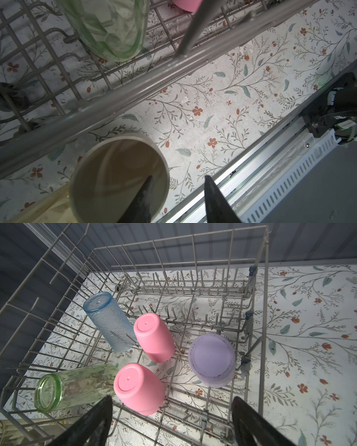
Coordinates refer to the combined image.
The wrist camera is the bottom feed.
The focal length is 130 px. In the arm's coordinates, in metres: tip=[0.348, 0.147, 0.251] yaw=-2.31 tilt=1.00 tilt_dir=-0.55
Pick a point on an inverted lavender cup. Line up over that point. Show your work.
Inverted lavender cup: pixel (212, 358)
Where the gripper would land: (198, 404)
Offset right in the image ≈ 0.039 m
Offset up in the image ≈ 0.048 m
Image right, in the arm's axes = (cos(yaw), sin(yaw)) = (cos(-2.31), sin(-2.31)) = (-0.674, -0.739)
Image up, in the arm's axes = (-sin(yaw), cos(yaw)) = (0.739, -0.674)
Move = offset right · image right + offset up · image up = 0.039 · (-0.674, -0.739) + 0.048 · (0.739, -0.674) = (0.009, -0.061) m
New position = tip + move = (0.348, 0.147) + (0.009, -0.061) = (0.357, 0.086) m
Distance to move = √(0.009² + (-0.061)²) = 0.062 m
Lined up before the move (within 0.02 m)? 0.062 ≥ 0.02, so no
